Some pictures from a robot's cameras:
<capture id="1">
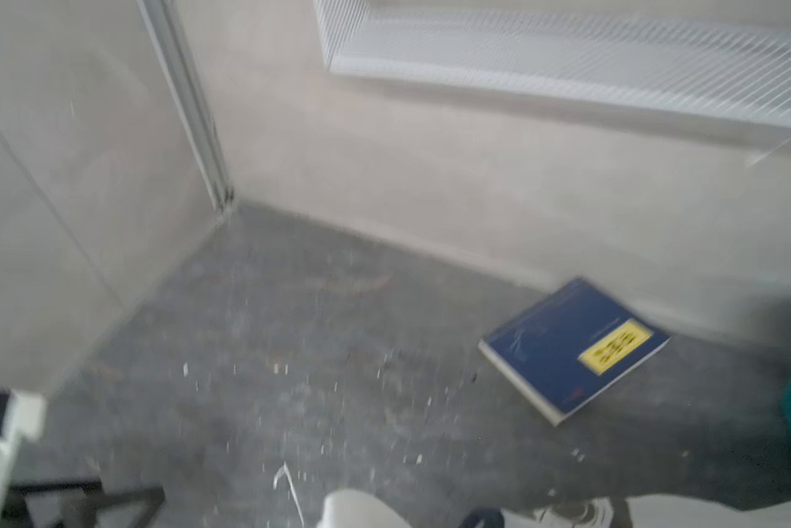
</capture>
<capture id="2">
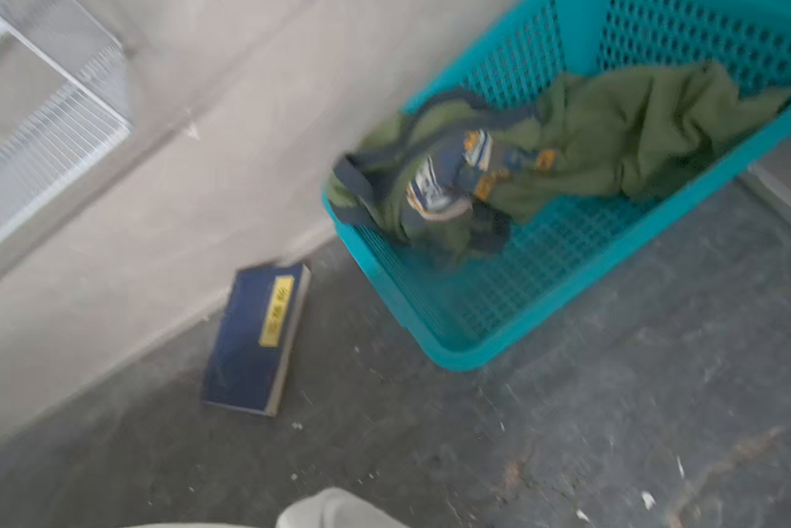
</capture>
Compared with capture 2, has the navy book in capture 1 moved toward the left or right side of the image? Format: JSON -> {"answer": "right"}
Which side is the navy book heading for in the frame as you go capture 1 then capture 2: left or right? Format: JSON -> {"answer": "left"}
